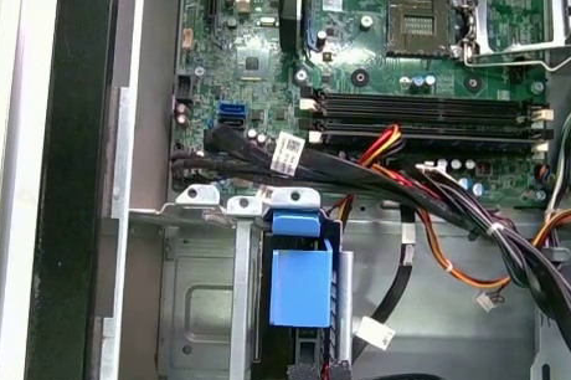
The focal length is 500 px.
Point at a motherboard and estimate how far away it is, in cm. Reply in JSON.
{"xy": [327, 24], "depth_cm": 32.4}
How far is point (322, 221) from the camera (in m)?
0.177
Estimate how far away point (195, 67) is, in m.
0.319
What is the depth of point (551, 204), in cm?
30.3
